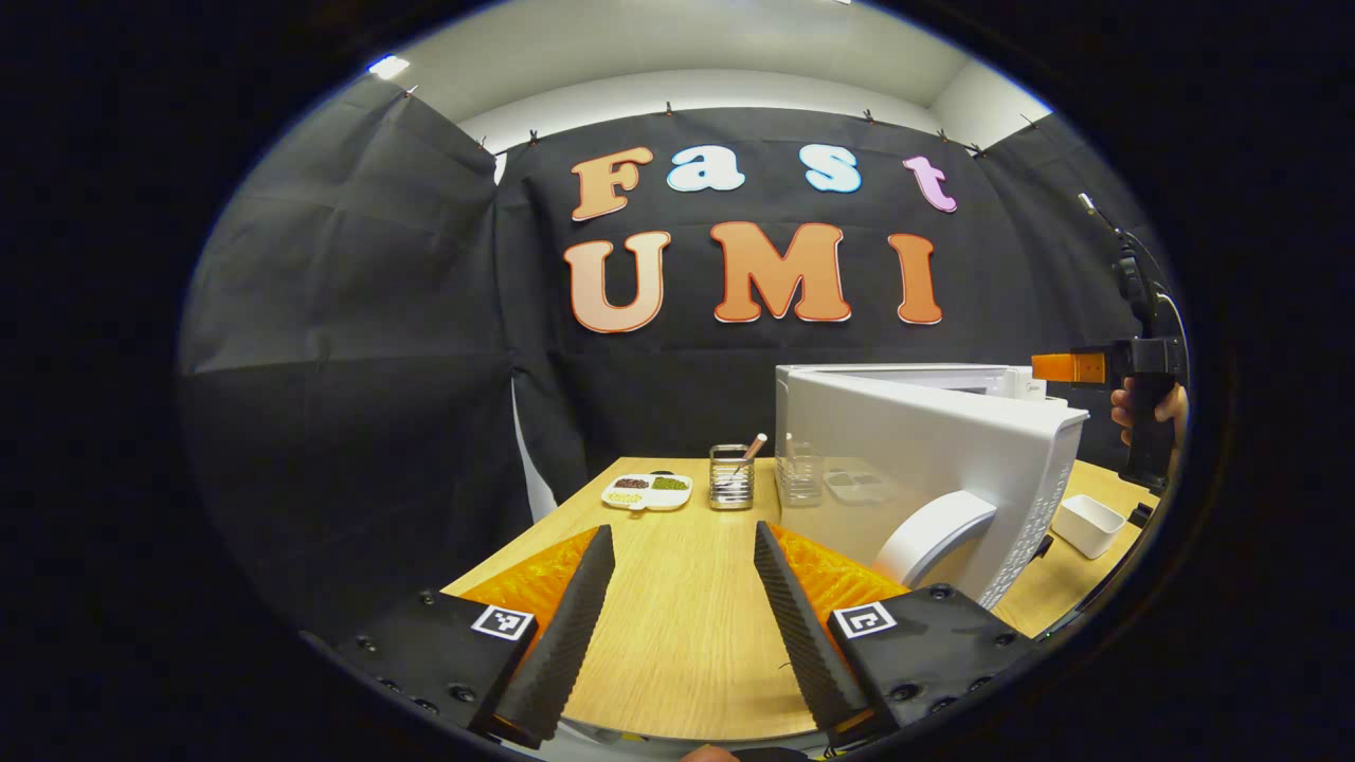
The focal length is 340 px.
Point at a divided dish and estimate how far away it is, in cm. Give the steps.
Pixel: (647, 492)
Endpoints: (603, 492), (691, 492)
Size in pixels = 691 - 603 = 88 px
Real size: about 16.8 cm
Depth = focal length * real size / size in pixels = 340 * 16.8 / 88 = 64.9 cm
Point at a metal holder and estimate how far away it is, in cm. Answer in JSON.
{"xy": [730, 477], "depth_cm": 57.7}
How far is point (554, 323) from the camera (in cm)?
96.5
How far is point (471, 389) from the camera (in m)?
0.771
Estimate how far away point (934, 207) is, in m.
0.699
